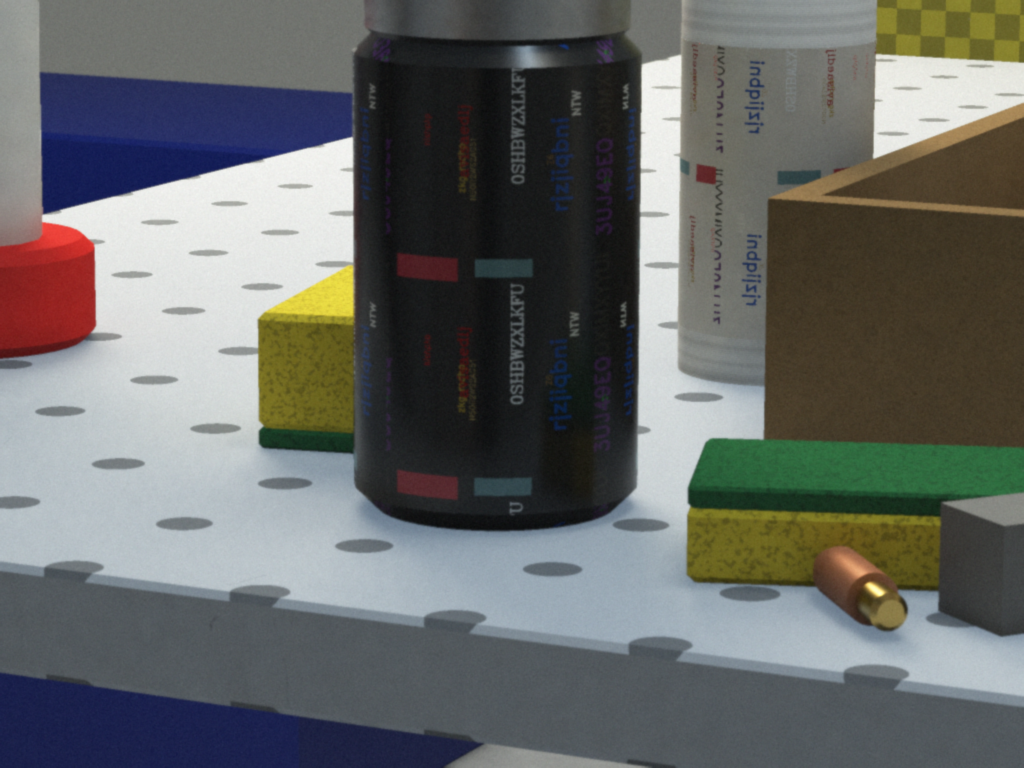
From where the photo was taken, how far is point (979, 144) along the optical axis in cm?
127.8

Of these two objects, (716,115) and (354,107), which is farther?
(716,115)

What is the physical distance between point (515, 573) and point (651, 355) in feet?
0.982

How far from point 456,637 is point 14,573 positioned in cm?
12.8

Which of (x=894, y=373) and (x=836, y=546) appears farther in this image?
(x=894, y=373)

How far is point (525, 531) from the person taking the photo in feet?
3.453

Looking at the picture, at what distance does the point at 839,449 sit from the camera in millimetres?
1035

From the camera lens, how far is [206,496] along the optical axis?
1.092 m

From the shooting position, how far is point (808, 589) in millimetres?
992

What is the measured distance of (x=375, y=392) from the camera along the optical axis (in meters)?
1.056

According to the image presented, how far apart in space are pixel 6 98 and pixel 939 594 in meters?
0.442

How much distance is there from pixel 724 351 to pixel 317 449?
0.537ft

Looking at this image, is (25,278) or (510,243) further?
(25,278)

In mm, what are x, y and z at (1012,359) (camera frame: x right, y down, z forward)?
(143, -7, 1117)

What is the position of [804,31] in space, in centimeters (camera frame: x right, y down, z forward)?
(9.1, -11.0, 122.5)

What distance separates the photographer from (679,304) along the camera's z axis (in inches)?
49.93

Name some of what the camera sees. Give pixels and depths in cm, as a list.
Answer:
- plug (859, 588): 95.4 cm

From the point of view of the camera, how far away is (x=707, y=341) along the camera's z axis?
1.254 m
